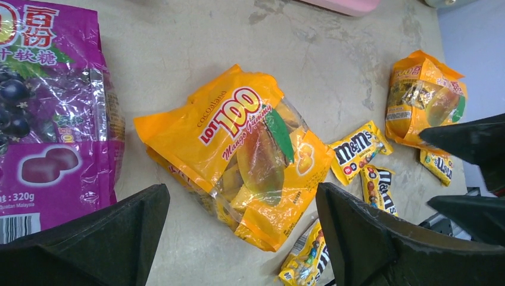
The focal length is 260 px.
If the wrist camera were remounted upside down, on which side of the gripper would the packet located at (357,149) show up in its photos, left or right?
Options: right | left
left
Which half of the photo should I crop off to keep the packet located at (357,149), left or right?
Options: right | left
left
